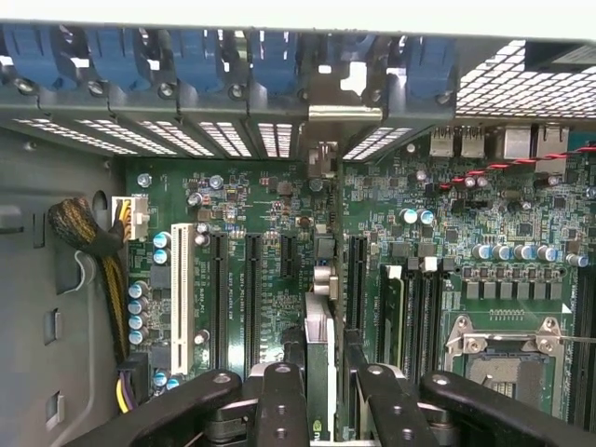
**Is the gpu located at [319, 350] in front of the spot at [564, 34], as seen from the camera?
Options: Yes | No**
No

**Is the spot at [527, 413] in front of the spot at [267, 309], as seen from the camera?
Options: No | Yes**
Yes

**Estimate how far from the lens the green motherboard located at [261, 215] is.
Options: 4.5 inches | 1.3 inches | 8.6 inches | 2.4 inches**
8.6 inches

